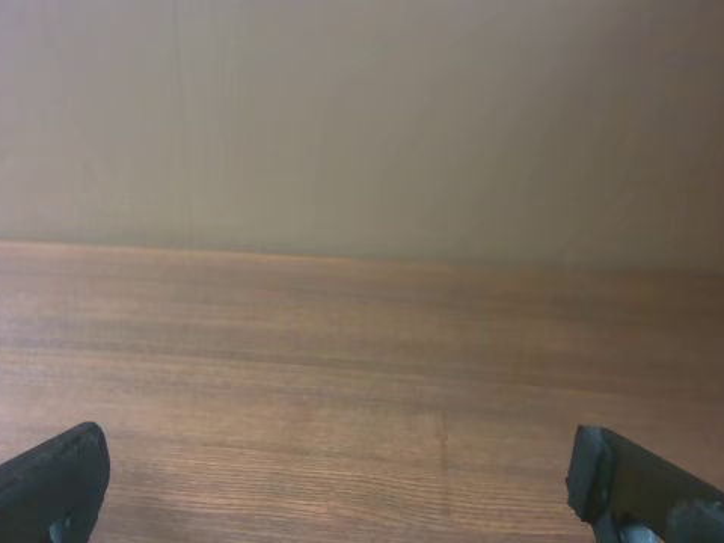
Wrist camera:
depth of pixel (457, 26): 53.9 centimeters
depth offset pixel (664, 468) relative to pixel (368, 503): -22.9 centimeters
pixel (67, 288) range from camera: 52.7 centimeters
